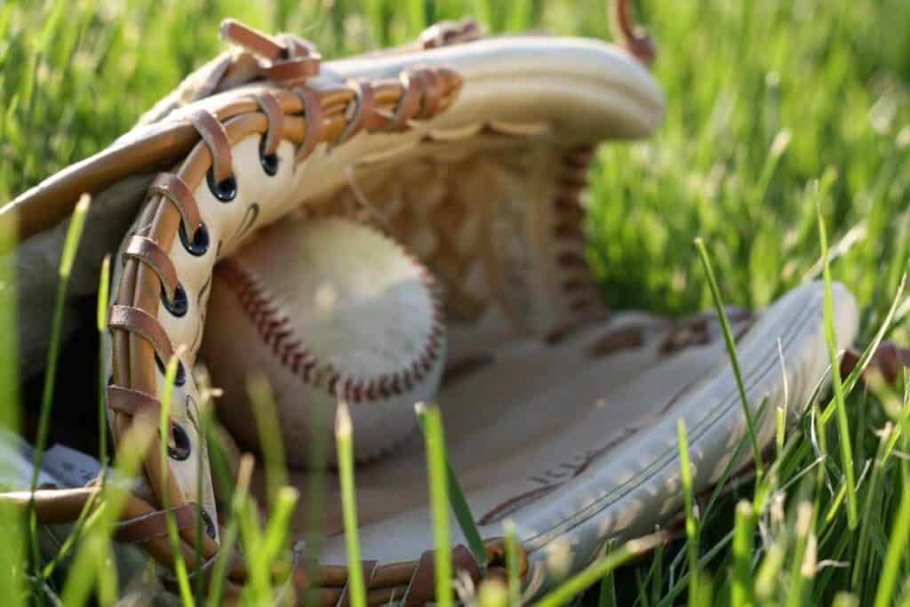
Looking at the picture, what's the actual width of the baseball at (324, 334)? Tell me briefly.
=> Something like 7.6 centimeters.
